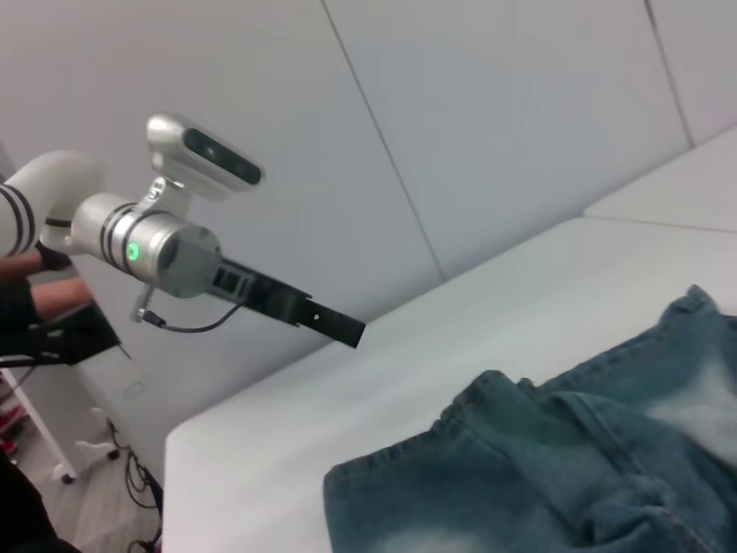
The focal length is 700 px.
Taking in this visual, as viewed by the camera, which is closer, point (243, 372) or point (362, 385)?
point (362, 385)

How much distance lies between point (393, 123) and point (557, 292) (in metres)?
0.291

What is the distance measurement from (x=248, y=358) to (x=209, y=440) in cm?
13.8

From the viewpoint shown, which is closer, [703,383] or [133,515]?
[703,383]

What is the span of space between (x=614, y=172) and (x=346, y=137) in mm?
369

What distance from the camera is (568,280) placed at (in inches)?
28.82

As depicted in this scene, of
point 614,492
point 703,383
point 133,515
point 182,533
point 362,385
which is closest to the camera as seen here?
point 614,492

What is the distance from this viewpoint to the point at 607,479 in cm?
38.9

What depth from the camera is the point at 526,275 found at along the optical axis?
801 mm

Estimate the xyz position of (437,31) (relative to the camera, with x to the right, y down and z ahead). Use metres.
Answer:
(0.073, -0.294, 0.834)

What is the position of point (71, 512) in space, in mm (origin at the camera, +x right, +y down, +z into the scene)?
(-1165, 895, 2703)

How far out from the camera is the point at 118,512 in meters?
2.501

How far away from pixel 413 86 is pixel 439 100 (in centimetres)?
3.6

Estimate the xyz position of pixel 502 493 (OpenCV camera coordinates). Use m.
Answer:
(0.079, 0.134, 0.437)

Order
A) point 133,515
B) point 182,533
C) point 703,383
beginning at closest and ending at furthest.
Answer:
point 703,383
point 182,533
point 133,515

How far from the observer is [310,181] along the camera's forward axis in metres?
0.838

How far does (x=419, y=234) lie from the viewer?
889 mm

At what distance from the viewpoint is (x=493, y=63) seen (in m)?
0.860

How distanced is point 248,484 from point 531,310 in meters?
0.319

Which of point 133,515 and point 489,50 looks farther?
point 133,515

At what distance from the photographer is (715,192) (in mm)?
777

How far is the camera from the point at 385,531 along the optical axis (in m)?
0.457

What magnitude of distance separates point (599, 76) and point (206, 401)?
0.642m
